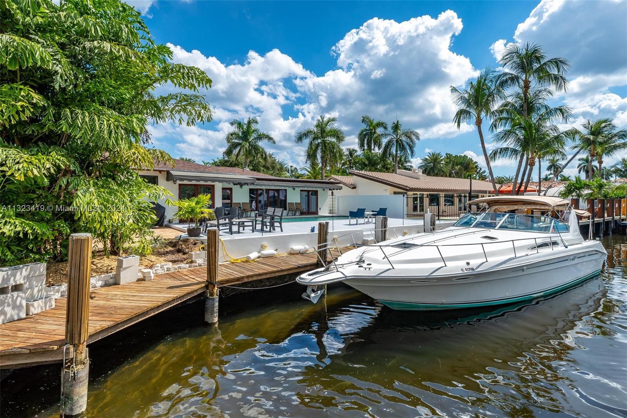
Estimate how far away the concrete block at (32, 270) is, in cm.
448.8
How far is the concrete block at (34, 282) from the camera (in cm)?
453.5
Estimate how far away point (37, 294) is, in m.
4.555
